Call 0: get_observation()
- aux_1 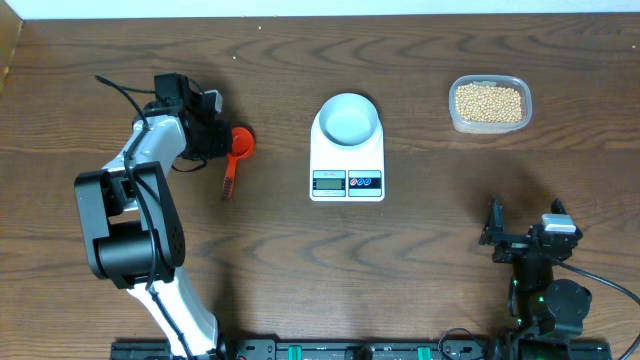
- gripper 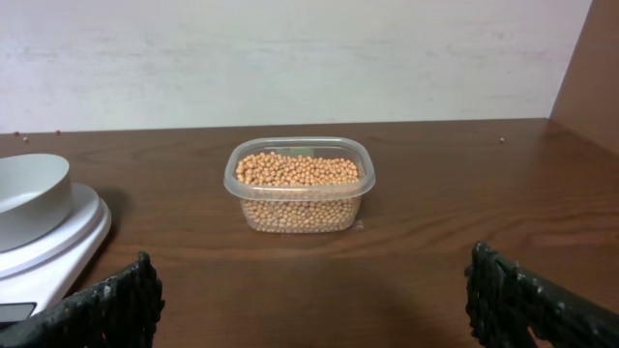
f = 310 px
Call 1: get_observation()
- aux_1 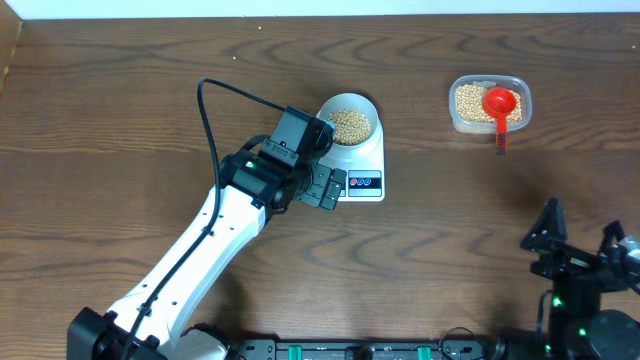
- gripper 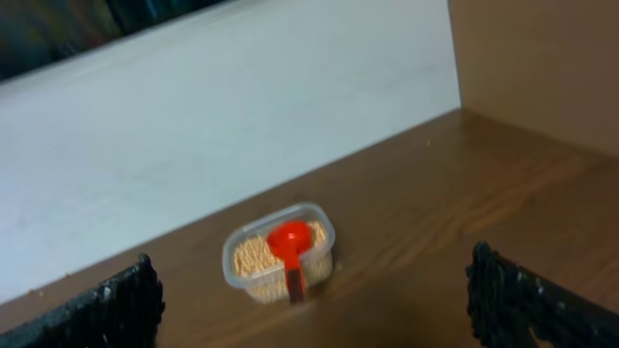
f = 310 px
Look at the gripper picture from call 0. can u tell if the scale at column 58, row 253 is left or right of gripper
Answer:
left
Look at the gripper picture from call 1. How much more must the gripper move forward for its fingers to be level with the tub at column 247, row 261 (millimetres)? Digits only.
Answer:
283
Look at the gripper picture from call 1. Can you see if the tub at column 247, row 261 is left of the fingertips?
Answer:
Yes.
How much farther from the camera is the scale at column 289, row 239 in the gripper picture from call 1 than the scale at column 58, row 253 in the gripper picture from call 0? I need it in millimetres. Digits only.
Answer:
145
